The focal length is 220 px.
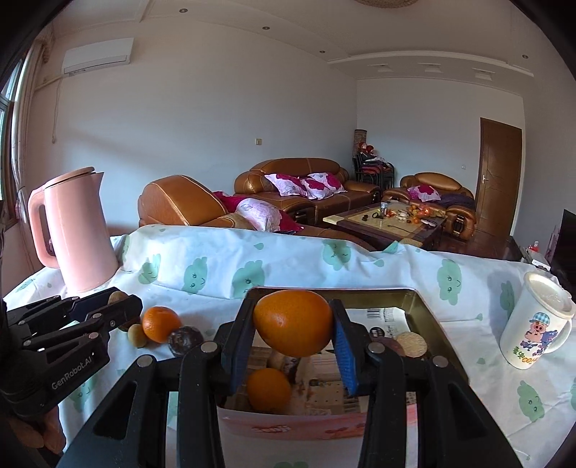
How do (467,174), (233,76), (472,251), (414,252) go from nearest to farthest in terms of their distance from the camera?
(414,252)
(233,76)
(472,251)
(467,174)

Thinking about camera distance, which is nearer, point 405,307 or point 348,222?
point 405,307

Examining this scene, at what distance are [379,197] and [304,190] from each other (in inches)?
64.97

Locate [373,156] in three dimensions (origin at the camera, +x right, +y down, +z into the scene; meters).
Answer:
(1.551, -1.727, 3.694)

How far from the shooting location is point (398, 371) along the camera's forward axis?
0.060 metres

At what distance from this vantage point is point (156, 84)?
1516 mm

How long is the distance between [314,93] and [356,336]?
398.4cm

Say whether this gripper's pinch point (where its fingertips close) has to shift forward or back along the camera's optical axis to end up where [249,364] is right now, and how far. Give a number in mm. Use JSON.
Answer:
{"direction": "forward", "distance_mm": 66}

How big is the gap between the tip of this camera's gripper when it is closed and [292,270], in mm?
162

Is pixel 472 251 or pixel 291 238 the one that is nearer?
pixel 291 238

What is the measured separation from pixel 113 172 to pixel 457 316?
2.542 meters

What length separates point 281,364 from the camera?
167 millimetres

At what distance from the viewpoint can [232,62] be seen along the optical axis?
6.483 feet

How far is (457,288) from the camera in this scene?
0.797 ft

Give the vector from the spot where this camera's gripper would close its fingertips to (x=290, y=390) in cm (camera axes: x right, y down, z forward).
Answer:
(-0.1, 7.5, 1.8)

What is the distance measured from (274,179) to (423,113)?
326.0cm

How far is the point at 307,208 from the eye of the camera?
7.348ft

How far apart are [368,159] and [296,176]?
5.684ft

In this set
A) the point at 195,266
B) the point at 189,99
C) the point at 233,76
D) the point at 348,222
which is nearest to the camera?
the point at 195,266

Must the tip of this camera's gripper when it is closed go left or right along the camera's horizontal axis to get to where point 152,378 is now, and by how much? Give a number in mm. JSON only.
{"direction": "left", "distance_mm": 49}

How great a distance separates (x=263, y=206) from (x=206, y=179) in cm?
135.8

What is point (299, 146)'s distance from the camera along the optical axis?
10.454 ft

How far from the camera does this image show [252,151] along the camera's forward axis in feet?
8.761

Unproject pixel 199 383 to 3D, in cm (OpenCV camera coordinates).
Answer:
(-2.9, 4.3, 5.6)

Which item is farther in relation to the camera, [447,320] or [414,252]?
[414,252]

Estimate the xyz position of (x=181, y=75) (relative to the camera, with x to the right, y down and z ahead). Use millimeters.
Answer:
(-1201, -1908, 1665)

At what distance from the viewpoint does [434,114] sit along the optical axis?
2891mm
